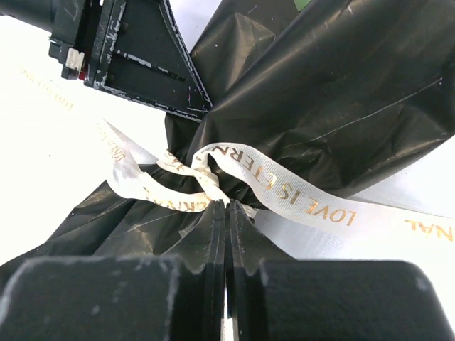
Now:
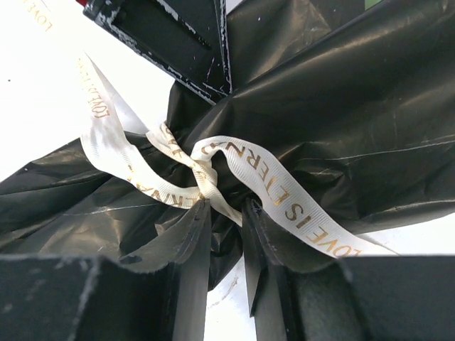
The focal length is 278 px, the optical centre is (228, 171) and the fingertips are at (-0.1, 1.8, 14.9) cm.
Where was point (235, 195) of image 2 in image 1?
[239, 192]
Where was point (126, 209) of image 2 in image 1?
[152, 223]
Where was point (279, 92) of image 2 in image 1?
[246, 95]
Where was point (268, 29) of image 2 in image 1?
[226, 51]
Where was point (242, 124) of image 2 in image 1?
[226, 131]
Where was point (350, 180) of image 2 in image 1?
[330, 154]
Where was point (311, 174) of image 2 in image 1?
[296, 157]
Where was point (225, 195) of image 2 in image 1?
[229, 193]
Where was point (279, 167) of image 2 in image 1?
[263, 157]
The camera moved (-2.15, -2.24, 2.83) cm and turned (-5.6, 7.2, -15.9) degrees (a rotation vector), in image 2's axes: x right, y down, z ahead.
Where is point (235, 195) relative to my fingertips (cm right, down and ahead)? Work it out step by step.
In image 1: (239, 192)
Lens distortion: small
Without the rotation = (239, 192) rotated by (5.6, -7.2, 15.9) degrees = (202, 163)
Disparity in x = 202 - 235 = -33 px
Pixels from centre = 202 - 228 = -26 px
Depth = (focal length × move right - pixels from centre × move ahead) / disparity = (278 × (-2.15) - (-26) × 2.83) / (-33) = (-597.7 - (-73.58)) / (-33) = -524.12 / (-33) = 15.9 cm
Right of the camera = (x - centre x) × depth / focal length = (235 - 228) × 15.9 / 278 = 0.4 cm
Down from the camera = (y - centre y) × depth / focal length = (195 - 171) × 15.9 / 278 = 1.4 cm
From the fingertips = (right, down, depth) - fingertips = (0.4, 1.4, 15.9) - (-0.1, 1.8, 14.9) = (0.5, -0.4, 1.0) cm
Would closing now pinch that exact spot? maybe
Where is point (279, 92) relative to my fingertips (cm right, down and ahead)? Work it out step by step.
In image 1: (246, 95)
Lens distortion: small
Without the rotation = (246, 95) rotated by (5.6, -7.2, 15.9) degrees = (236, 69)
Disparity in x = 236 - 279 = -43 px
Pixels from centre = 236 - 228 = 8 px
Depth = (focal length × move right - pixels from centre × move ahead) / disparity = (278 × (-2.15) - 8 × 2.83) / (-43) = (-597.7 - 22.64) / (-43) = -620.34 / (-43) = 14.4 cm
Right of the camera = (x - centre x) × depth / focal length = (279 - 228) × 14.4 / 278 = 2.6 cm
Down from the camera = (y - centre y) × depth / focal length = (92 - 171) × 14.4 / 278 = -4.1 cm
From the fingertips = (right, down, depth) - fingertips = (2.6, -4.1, 14.4) - (-0.1, 1.8, 14.9) = (2.7, -5.9, -0.5) cm
Would closing now pinch that exact spot? no
